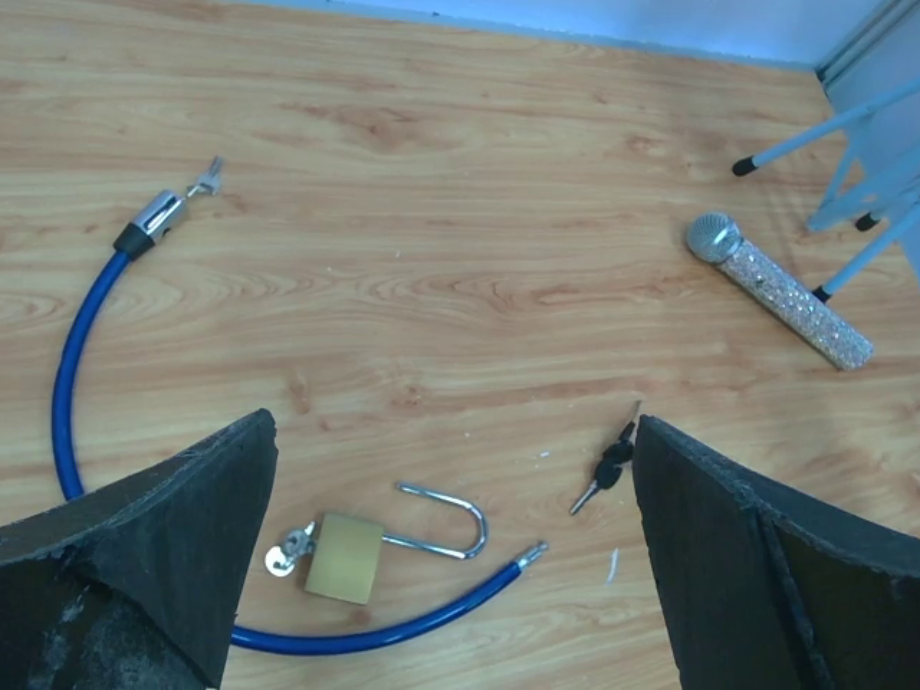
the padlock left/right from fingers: left by 8.0 centimetres
